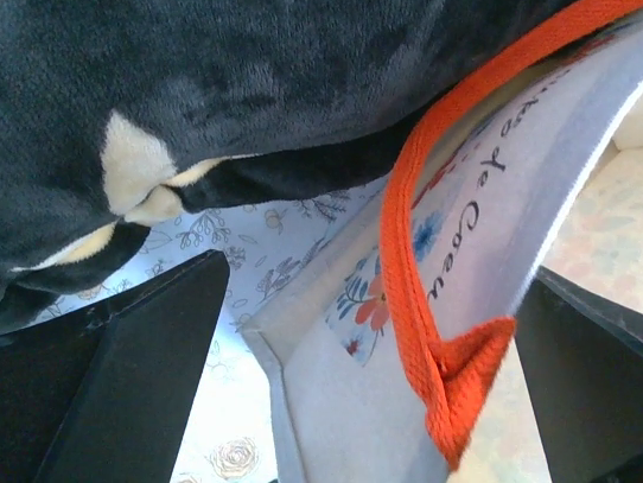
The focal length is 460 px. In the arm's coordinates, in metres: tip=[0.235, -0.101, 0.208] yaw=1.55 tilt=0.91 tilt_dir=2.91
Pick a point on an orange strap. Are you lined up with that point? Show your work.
Orange strap: at (451, 373)
Where the gripper would land if lowered straight down: (293, 231)
Offset right in the picture ≈ 0.010 m
Offset up in the picture ≈ -0.021 m
Picture right, in the arm's axes = (cos(yaw), sin(yaw)) = (cos(1.55), sin(1.55)) = (0.021, 1.000)
Picture up, in the arm's axes = (-sin(yaw), cos(yaw)) = (-1.000, 0.021)
Move = offset right × picture right + offset up × picture up = 0.010 × (0.021, 1.000) + (-0.021) × (-1.000, 0.021) = (0.021, 0.010) m
Target = tip + move = (0.235, -0.101) + (0.021, 0.010) = (0.256, -0.091) m
Distance to move = √(0.021² + 0.010²) = 0.023 m
Lined up (within 0.02 m)? 0.023 ≥ 0.02, so no
